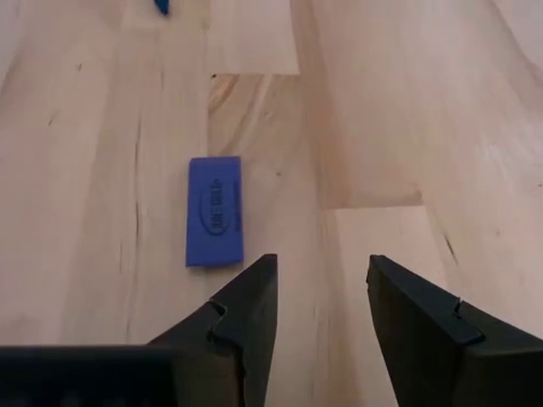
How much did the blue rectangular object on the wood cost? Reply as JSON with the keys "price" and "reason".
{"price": null, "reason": "The photo can't show what the object cost, so I can't tell."}
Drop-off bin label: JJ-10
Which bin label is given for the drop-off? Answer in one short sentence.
The drop-off bin label is JJ-10.
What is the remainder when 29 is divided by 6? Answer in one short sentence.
The remainder is 5.
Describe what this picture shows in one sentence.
A small blue rectangular block with an oval mark lies on a light wooden surface, with two black gripper fingers in the foreground and the tip of something blue at the top edge.
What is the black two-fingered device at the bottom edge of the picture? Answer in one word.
Gripper
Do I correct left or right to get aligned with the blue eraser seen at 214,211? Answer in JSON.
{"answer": "left"}
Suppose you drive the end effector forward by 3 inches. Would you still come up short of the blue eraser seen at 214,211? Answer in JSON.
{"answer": false}
